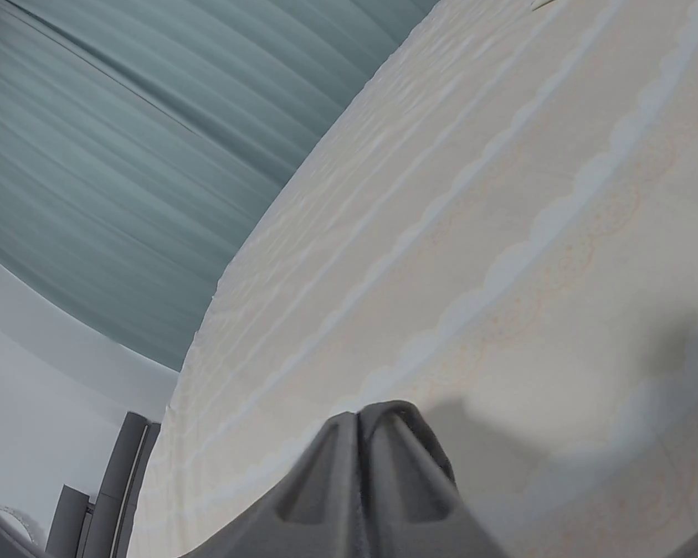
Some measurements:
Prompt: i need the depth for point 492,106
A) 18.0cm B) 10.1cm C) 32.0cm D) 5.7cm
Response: A

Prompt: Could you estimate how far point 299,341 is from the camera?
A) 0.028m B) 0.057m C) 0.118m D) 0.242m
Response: D

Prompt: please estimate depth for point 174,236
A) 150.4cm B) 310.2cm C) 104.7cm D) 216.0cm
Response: A

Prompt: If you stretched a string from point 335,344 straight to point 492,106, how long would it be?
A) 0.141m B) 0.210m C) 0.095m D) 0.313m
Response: B

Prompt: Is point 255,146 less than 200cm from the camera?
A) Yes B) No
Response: A

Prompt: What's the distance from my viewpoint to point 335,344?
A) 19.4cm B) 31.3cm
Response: A

